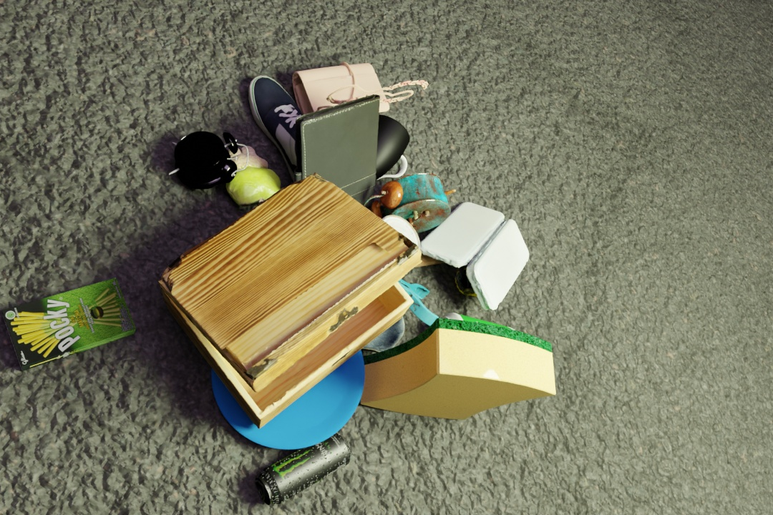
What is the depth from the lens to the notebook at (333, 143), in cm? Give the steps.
Edge pixels: (361, 98), (362, 205)
True size across the view ≈ 17.5 cm
Size in the image = √((362 - 361)² + (205 - 98)²) = 107 px
Focal length ≈ 660 px
Depth = focal length × true size / size in the image = 660 × 17.5 / 107 = 107.9 cm
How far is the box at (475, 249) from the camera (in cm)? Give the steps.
Edge pixels: (446, 218), (516, 279)
True size across the view ≈ 16.8 cm
Size in the image = √((516 - 446)² + (279 - 218)²) = 93 px
Depth = focal length × true size / size in the image = 660 × 16.8 / 93 = 119.2 cm
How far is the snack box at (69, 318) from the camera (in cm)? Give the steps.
Edge pixels: (11, 340), (125, 302)
True size across the view ≈ 16.4 cm
Size in the image = √((125 - 11)² + (340 - 302)²) = 120 px
Depth = focal length × true size / size in the image = 660 × 16.4 / 120 = 90.2 cm
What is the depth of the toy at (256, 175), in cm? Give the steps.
Edge pixels: (239, 144), (277, 191)
True size across the view ≈ 9.9 cm
Size in the image = √((277 - 239)² + (191 - 144)²) = 60 px
Depth = focal length × true size / size in the image = 660 × 9.9 / 60 = 108.9 cm
